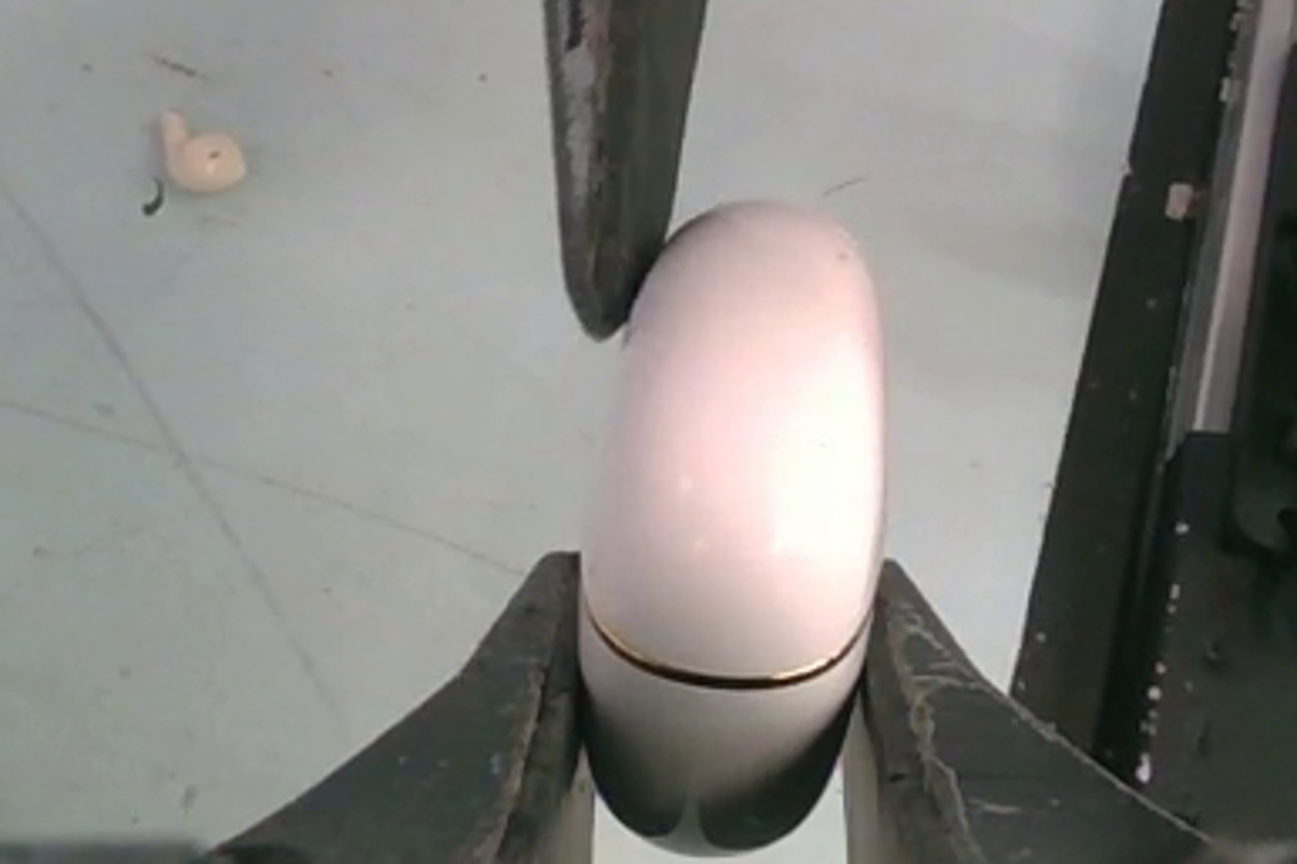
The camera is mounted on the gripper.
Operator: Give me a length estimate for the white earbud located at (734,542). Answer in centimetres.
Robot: 5.3
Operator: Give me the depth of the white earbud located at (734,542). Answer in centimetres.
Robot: 10.2
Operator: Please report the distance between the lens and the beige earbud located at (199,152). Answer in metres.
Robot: 0.382
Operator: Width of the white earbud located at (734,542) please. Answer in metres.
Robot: 0.022
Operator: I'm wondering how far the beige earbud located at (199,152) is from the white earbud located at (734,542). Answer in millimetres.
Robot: 326
